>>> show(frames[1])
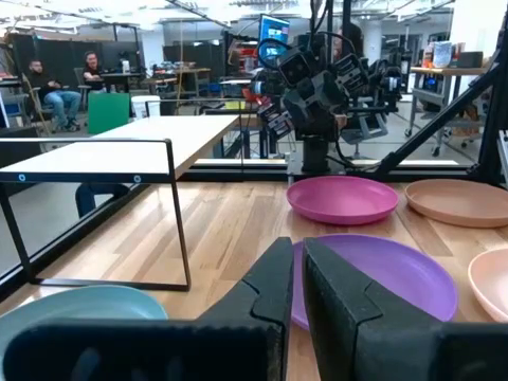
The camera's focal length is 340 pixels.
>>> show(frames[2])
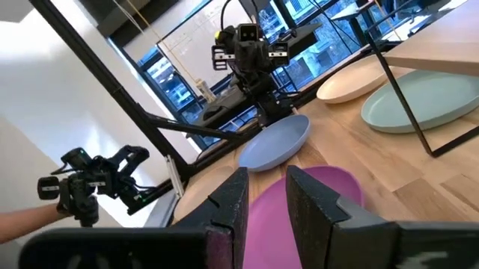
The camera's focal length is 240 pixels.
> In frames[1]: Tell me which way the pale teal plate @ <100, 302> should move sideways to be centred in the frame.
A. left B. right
B
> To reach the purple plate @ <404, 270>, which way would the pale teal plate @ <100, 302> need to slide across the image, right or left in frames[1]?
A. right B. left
A
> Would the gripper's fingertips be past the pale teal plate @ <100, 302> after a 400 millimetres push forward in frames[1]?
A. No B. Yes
B
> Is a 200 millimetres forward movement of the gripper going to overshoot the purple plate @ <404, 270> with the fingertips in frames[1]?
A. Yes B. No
B
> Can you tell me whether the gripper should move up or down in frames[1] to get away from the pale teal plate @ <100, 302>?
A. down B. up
B
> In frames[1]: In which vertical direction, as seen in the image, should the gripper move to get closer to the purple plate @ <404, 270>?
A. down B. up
A
